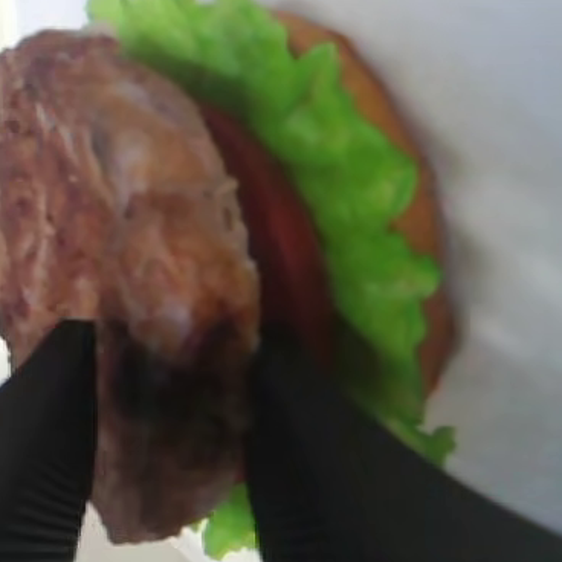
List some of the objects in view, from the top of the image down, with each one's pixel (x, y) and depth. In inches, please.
1. brown bread bun: [420, 223]; 4.7 in
2. red tomato slice: [284, 245]; 4.7 in

